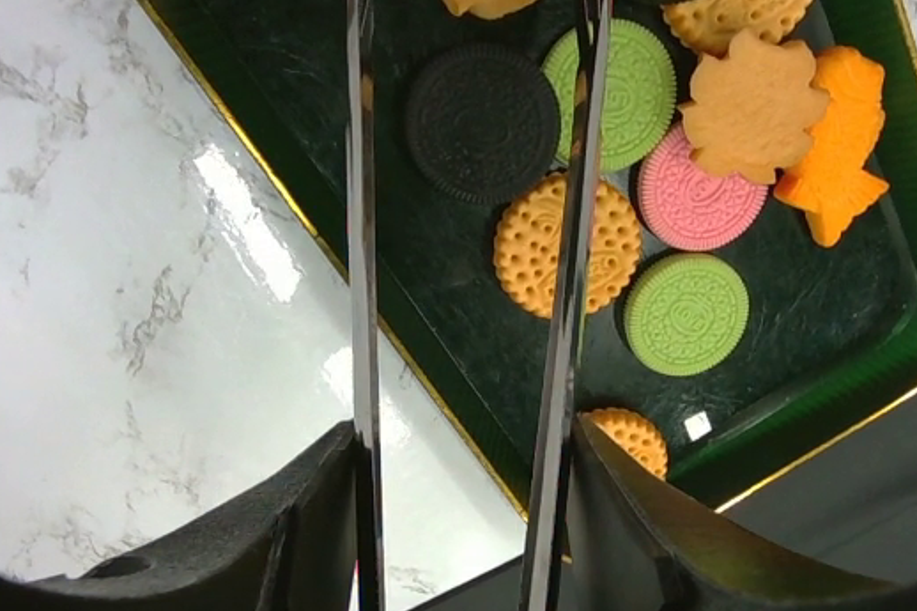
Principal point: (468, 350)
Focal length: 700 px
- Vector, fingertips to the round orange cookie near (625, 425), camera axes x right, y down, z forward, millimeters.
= (58, 9, 102)
